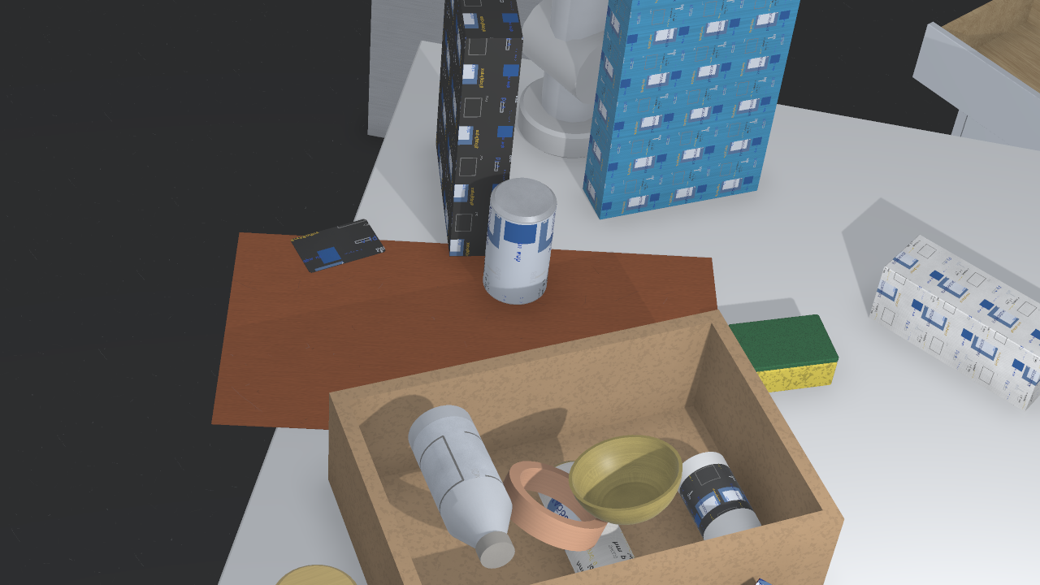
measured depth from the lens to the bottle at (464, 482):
1.6 metres
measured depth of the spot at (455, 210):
1.9 metres
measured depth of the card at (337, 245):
2.0 metres
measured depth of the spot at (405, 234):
2.0 metres
